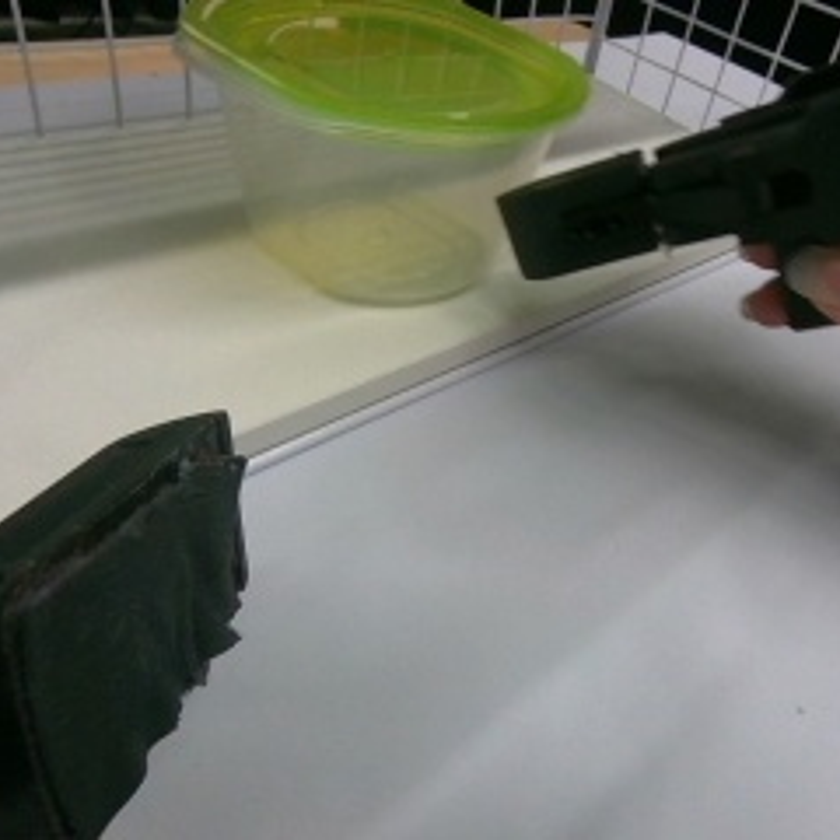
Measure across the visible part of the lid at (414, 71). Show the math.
Actual span ≈ 10.2 cm
Opposite edges: (211, 71), (582, 71)
Span in the image = 582 − 211 = 371 px
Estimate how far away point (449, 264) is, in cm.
22.5
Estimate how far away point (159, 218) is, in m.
0.231
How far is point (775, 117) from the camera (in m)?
0.183
